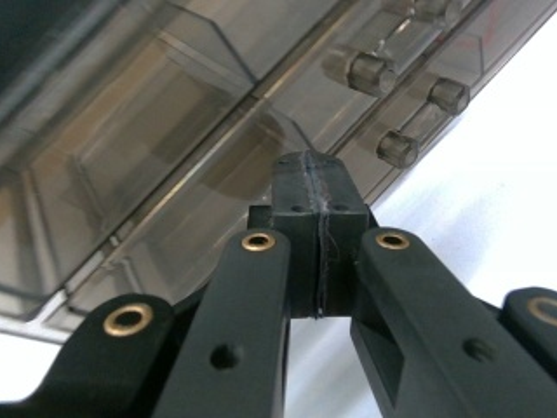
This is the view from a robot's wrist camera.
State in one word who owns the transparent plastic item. Unknown
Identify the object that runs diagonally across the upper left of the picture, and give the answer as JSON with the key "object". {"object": "clear plastic container"}
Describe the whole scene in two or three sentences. A black two-fingered gripper with brass-coloured rings at its joints reaches in from the bottom of the view, its fingertips together. Beyond it, a transparent, smoky plastic container with short round projections on one side lies diagonally across a white surface.
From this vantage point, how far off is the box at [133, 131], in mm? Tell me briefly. The depth is 80mm.
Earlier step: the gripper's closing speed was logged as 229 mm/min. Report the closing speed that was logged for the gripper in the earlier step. 229 mm/min
